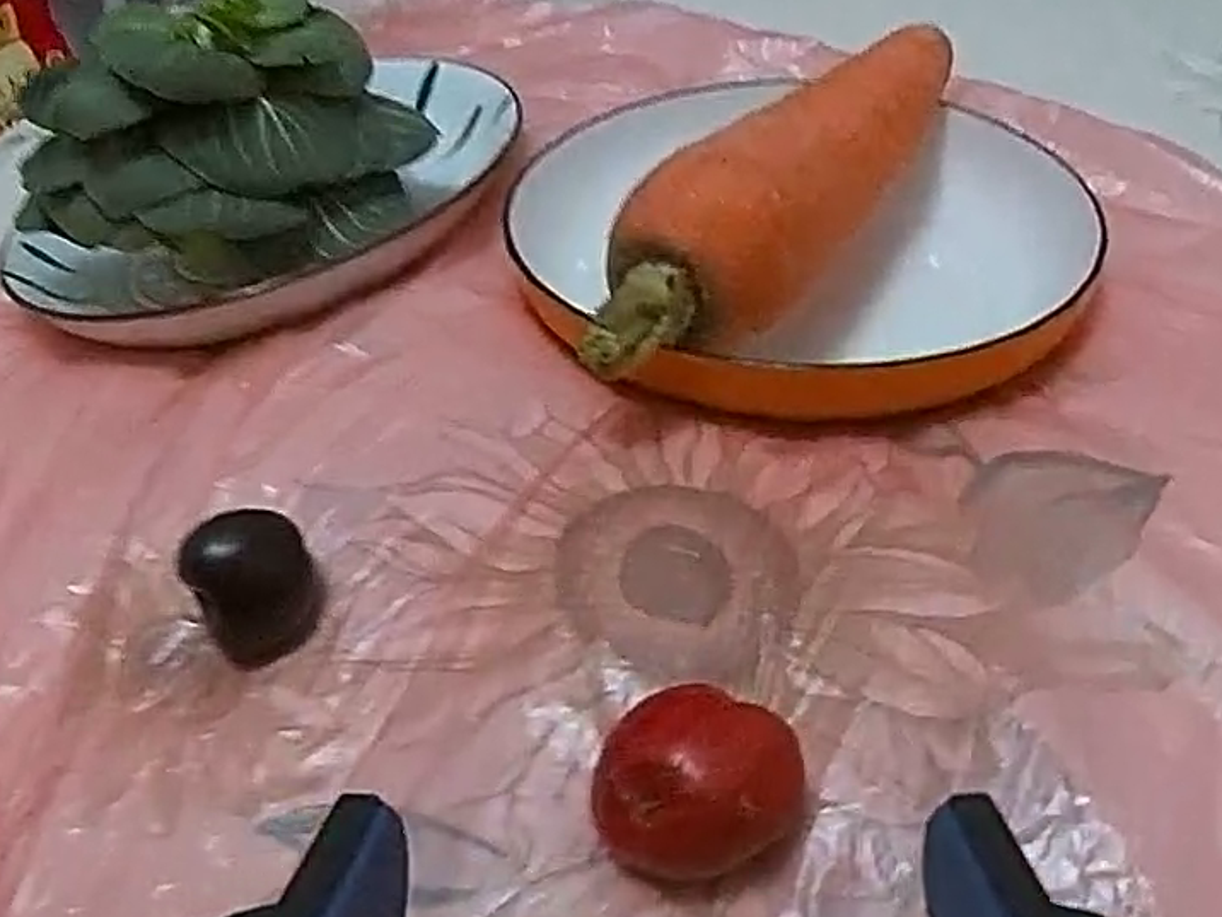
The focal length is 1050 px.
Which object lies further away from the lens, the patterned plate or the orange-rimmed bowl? patterned plate
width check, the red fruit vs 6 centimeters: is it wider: No
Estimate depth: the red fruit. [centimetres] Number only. 15.7
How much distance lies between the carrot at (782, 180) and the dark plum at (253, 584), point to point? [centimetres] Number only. 15.6
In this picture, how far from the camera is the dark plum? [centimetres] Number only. 19.3
